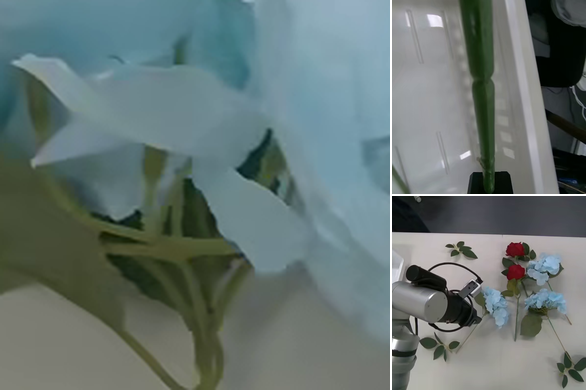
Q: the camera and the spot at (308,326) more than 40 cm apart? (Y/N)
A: N
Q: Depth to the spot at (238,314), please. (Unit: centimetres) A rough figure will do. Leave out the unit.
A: 21
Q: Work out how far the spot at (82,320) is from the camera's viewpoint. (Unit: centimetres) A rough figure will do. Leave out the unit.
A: 20
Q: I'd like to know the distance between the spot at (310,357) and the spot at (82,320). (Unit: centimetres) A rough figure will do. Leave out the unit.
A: 6
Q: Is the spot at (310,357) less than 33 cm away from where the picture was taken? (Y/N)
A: Y
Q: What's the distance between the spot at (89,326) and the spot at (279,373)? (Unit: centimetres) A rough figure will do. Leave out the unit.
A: 5
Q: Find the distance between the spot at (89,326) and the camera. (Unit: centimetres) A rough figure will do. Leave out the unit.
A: 20
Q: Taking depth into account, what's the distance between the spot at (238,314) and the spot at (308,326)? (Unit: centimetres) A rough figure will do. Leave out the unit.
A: 2
